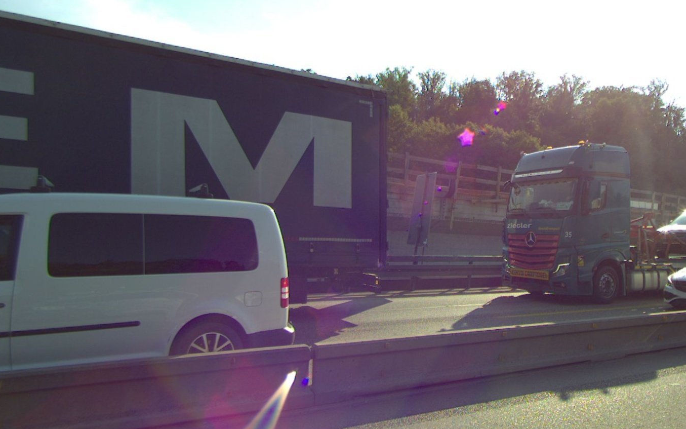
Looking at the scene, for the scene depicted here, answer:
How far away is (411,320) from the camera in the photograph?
8403 mm

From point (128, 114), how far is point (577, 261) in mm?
9560

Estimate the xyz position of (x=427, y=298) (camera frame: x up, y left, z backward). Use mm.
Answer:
(-1855, -1942, -11260)

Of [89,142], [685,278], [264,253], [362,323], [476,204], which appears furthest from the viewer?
[476,204]

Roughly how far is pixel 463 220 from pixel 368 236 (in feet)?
40.2

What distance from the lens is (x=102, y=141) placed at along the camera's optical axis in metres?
7.30

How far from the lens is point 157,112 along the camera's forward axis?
7601 millimetres

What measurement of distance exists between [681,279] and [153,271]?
10.9 m

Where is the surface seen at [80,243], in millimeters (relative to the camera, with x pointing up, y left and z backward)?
(-245, 2222, -4522)

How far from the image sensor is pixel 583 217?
11.2 meters

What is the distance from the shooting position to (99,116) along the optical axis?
7303mm

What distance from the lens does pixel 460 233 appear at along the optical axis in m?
21.4

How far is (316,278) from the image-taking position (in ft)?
17.8

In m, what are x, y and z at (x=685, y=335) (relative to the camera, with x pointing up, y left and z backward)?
(-1.70, -5.03, -6.75)

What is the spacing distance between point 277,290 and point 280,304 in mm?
135

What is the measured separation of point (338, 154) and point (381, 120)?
1.12 metres

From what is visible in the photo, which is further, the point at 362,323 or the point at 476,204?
the point at 476,204

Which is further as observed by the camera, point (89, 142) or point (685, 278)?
point (685, 278)

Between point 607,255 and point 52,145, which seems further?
point 607,255

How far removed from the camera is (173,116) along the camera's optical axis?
7.63 meters

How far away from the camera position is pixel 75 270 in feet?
14.6

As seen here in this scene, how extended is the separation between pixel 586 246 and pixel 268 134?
7.78 meters

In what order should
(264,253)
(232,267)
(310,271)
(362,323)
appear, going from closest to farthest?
(232,267), (310,271), (264,253), (362,323)
